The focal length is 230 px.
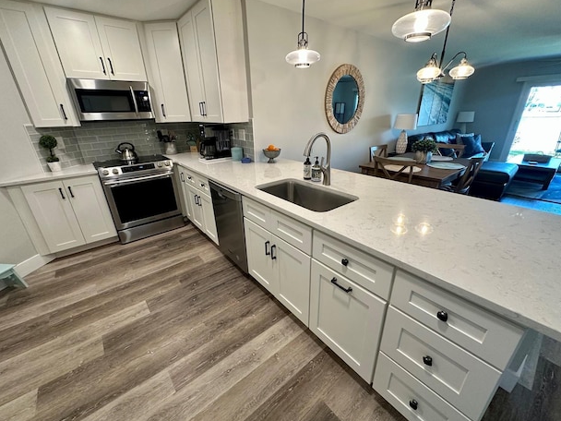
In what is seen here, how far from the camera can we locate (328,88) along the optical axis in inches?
120

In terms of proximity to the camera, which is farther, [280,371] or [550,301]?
[280,371]

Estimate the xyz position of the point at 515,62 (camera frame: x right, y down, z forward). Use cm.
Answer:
(573, -362, 558)

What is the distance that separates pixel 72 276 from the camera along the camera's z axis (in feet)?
7.50

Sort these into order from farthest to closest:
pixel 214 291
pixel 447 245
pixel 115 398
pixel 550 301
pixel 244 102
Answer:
pixel 244 102, pixel 214 291, pixel 115 398, pixel 447 245, pixel 550 301

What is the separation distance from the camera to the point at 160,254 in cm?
260

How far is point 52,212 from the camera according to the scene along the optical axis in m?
2.39

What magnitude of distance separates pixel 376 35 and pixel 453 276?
12.4 feet

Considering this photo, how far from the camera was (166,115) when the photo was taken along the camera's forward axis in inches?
116

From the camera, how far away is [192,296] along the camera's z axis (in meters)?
2.00

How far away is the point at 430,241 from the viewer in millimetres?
997

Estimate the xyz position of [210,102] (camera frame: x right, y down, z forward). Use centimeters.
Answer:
(-78, -120, 251)

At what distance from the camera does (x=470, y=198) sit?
146 centimetres

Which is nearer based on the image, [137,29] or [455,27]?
[137,29]

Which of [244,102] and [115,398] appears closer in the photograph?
[115,398]

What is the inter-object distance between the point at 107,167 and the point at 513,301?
3.30 metres

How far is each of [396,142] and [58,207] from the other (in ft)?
16.9

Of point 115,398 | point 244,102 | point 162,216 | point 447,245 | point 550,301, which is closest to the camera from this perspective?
point 550,301

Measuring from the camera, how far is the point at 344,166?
368cm

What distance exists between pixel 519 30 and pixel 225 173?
4.51m

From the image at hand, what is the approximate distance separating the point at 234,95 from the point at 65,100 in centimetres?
179

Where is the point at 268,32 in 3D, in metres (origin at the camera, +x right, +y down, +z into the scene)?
(-0.13, -1.86, 2.37)

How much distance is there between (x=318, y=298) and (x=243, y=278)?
1022 millimetres
